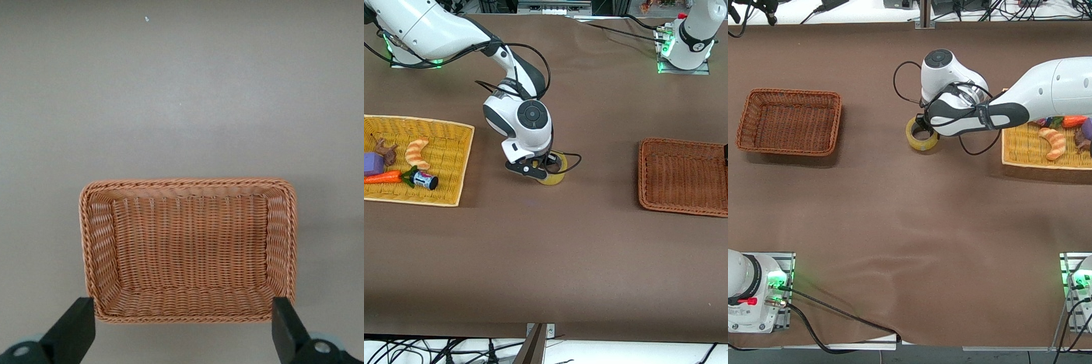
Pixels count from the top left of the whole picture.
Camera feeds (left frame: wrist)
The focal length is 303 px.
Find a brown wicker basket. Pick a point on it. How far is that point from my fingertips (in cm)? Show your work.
Where the fingertips would meet: pixel (184, 303), depth ~ 16.4 cm
Brown wicker basket: pixel (185, 186), depth ~ 46.9 cm
Ahead = object depth - fingertip depth = 46.9 - 16.4 = 30.5 cm
Right of the fingertips ~ -1.7 cm
Down from the fingertips ~ -6.7 cm
Straight-line distance = sqrt(ahead**2 + right**2 + down**2) = sqrt(30.5**2 + (-1.7)**2 + (-6.7)**2) = 31.3 cm
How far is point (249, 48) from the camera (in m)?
0.50
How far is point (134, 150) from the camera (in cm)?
52.3
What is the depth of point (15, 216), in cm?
54.2
